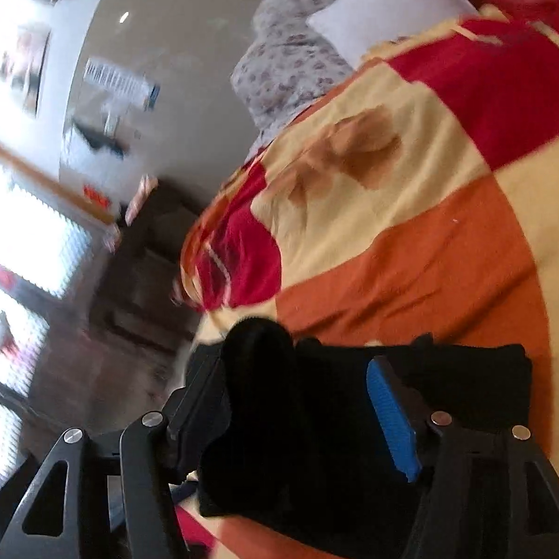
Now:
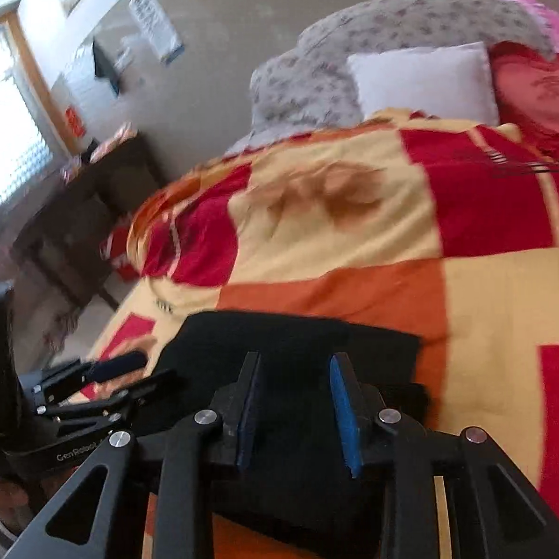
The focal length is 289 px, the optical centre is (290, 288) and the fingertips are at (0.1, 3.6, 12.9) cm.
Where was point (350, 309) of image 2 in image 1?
[412, 272]
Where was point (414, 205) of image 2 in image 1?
[435, 125]
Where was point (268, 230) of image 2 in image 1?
[300, 219]
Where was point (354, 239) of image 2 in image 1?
[389, 192]
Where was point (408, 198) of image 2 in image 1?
[425, 121]
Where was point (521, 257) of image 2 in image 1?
out of view
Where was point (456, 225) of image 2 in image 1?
[489, 129]
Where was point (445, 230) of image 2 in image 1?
[479, 139]
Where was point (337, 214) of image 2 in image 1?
[360, 172]
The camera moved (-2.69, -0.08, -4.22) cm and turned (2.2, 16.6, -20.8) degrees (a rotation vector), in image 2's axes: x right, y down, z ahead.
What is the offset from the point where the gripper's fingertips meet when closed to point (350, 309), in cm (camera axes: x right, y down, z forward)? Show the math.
Same point in image 1: (412, 272)
Lens distortion: too large to triangulate
Depth ≈ 25.9 cm
Right of the camera = (x − centre x) × depth / focal length = (350 − 290) × 25.9 / 289 = 5.4 cm
Down from the camera = (y − centre y) × depth / focal length = (309 − 288) × 25.9 / 289 = 1.9 cm
From the fingertips = (right, down, depth) − fingertips = (5.4, 1.9, 25.9) − (0.1, 3.6, 12.9) = (5.3, -1.7, 13.0) cm
If I closed now, would that point be between the fingertips? no
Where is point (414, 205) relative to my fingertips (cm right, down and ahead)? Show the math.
Same point in image 1: (435, 125)
Lens distortion: too large to triangulate
Depth ≈ 25.9 cm
Right of the camera ≈ 12.2 cm
Down from the camera ≈ -8.3 cm
From the fingertips = (right, down, depth) − fingertips = (12.2, -8.3, 25.9) − (0.1, 3.6, 12.9) = (12.1, -11.9, 13.0) cm
If I closed now, would that point be between the fingertips? no
